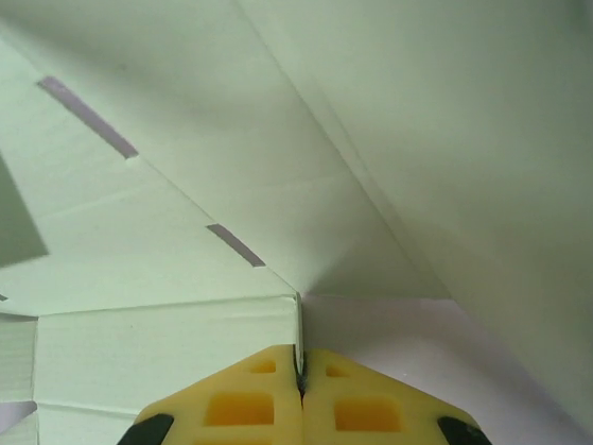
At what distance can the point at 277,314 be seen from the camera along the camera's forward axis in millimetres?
124

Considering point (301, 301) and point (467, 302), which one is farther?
point (301, 301)

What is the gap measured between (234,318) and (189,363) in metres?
0.025

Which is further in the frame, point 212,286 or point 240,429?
point 212,286

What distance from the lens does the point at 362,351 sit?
0.111m

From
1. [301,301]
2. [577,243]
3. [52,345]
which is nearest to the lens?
[577,243]

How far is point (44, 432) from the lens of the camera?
0.588ft

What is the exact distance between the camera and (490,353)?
94 mm

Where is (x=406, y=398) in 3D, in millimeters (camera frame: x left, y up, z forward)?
(-18, -29, 68)

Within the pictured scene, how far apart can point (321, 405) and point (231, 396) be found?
0.016m

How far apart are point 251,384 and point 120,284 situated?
8.6 cm

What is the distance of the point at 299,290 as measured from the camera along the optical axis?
0.118 meters

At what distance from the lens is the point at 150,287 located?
0.139 meters

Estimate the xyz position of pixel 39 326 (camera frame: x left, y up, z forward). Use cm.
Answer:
(11.6, -4.7, 18.8)

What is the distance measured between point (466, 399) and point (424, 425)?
4.4 centimetres

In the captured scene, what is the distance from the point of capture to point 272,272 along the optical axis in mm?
114

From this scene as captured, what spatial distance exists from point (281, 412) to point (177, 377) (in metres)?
0.090

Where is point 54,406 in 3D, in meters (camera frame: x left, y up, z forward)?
(0.103, -0.078, 0.177)

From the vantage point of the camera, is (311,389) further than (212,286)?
No

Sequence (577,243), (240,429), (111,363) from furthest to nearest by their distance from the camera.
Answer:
(111,363) → (577,243) → (240,429)

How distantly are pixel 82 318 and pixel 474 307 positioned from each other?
0.503 feet

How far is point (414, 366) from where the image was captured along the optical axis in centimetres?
10.3

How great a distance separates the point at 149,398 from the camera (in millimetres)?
149
